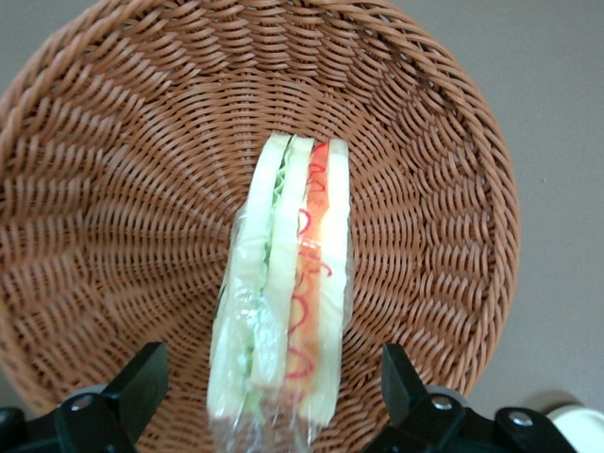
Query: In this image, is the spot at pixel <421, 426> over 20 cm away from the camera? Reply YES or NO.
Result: NO
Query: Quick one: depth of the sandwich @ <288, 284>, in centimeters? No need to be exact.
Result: ~16 cm
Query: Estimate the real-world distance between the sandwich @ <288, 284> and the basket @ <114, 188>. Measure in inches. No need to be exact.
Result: ~6 in
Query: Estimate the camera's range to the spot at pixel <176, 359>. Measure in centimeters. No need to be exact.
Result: ~24 cm
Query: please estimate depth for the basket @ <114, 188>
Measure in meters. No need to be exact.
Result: ~0.23 m
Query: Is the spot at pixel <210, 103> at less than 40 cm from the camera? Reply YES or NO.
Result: YES
